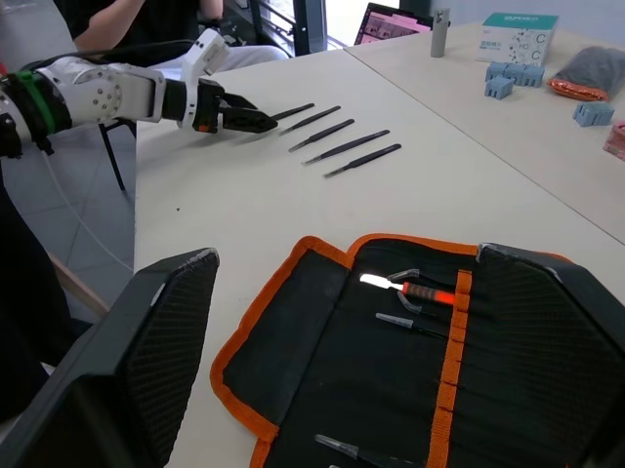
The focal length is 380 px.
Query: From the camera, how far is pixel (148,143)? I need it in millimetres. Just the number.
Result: 492
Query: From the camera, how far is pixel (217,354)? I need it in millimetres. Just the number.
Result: 245
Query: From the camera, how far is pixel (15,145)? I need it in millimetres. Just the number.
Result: 345
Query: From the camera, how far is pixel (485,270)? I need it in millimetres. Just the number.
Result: 98
